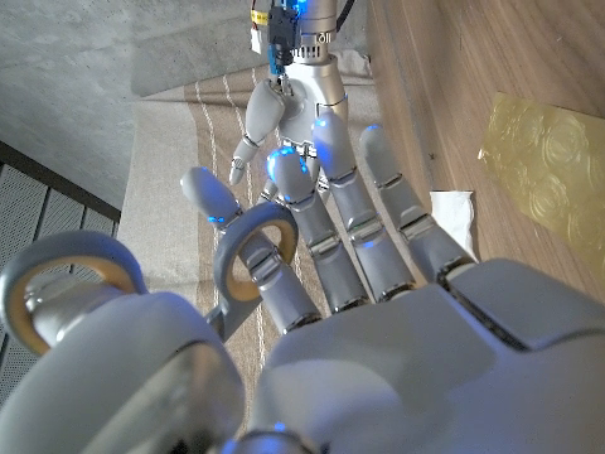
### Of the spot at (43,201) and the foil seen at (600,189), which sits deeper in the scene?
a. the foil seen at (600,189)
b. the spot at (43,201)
b.

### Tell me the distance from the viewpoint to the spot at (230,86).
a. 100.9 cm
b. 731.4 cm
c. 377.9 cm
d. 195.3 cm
a.

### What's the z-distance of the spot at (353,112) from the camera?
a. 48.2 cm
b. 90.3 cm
b.

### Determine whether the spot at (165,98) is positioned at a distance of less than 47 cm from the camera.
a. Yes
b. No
b.

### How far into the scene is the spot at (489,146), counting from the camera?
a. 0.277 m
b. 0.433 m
a.

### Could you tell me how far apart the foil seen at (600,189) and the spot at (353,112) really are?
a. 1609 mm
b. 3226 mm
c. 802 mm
c.

